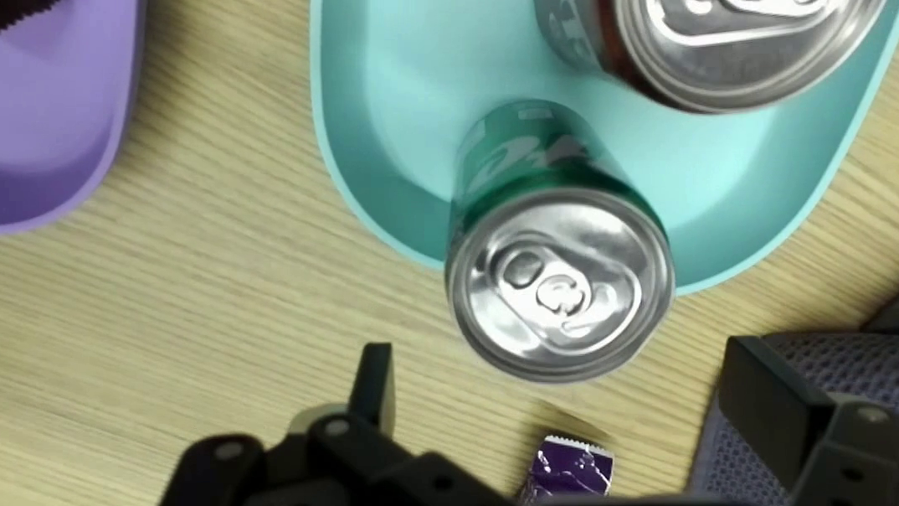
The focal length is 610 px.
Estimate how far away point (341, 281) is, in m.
0.265
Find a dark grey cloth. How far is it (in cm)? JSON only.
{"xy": [897, 368], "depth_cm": 23.4}
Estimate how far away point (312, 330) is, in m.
0.276
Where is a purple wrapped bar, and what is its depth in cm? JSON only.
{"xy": [569, 467], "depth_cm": 28.8}
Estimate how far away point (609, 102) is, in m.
0.229
